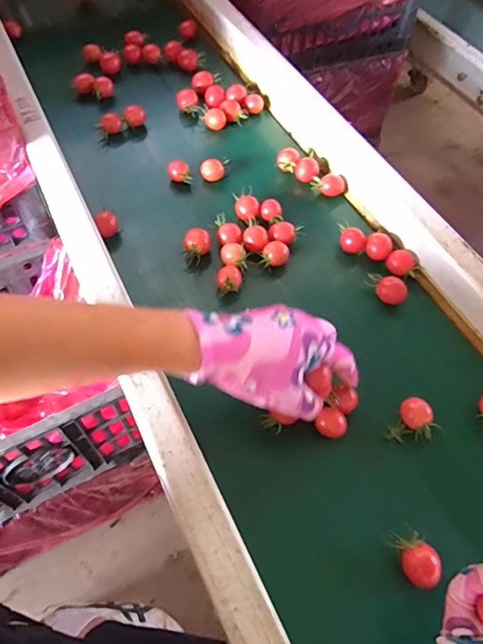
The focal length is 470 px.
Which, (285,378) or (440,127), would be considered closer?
(285,378)

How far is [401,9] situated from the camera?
918 mm

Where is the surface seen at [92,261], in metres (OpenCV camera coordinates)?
(-0.217, -0.088, 0.688)

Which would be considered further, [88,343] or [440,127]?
[440,127]

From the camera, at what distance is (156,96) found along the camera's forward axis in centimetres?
71.0

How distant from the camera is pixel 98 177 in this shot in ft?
2.096

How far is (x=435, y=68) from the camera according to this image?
3.904ft

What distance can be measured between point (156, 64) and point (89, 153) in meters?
0.224

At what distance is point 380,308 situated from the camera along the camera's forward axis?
518mm

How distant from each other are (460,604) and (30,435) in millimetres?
425

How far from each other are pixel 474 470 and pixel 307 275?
25.5 cm

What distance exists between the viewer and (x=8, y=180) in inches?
22.13

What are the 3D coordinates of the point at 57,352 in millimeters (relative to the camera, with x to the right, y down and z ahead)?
(-119, 20, 308)

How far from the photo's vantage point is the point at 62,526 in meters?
0.730

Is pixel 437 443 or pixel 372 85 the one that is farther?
pixel 372 85

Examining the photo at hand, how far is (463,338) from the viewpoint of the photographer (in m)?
0.489

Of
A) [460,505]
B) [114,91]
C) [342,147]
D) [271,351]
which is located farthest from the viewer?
[114,91]

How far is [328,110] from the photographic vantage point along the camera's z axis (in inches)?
23.82

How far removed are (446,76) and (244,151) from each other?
82.2 centimetres

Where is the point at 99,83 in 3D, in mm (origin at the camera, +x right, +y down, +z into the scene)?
(-202, -338, 670)

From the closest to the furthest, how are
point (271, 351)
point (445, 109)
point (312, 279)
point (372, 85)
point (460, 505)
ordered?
point (271, 351) < point (460, 505) < point (312, 279) < point (372, 85) < point (445, 109)

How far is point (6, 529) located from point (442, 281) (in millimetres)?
656

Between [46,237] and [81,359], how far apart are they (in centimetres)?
39.4
